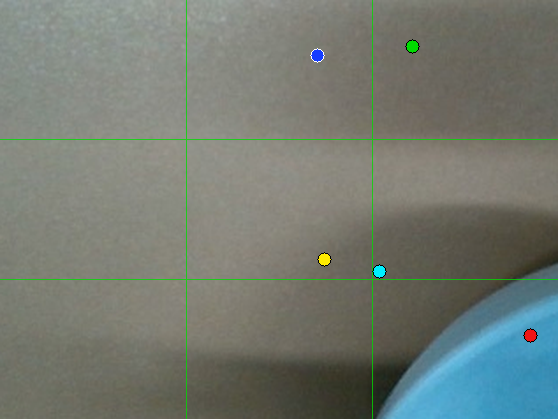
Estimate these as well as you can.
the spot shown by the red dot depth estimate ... 16 cm
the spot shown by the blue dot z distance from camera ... 16 cm
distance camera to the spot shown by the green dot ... 15 cm
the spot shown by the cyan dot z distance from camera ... 17 cm
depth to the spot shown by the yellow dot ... 17 cm
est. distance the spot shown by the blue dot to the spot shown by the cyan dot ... 5 cm
